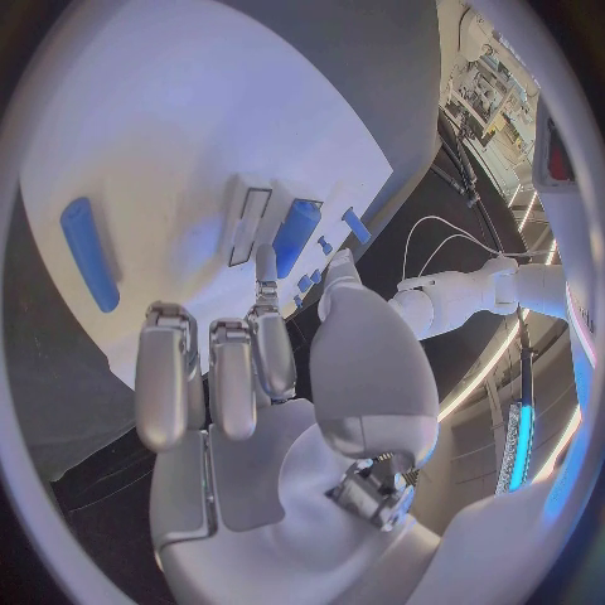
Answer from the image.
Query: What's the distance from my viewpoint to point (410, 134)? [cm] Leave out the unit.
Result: 18.6
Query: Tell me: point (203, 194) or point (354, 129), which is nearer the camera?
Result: point (203, 194)
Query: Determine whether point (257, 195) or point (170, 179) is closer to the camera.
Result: point (170, 179)
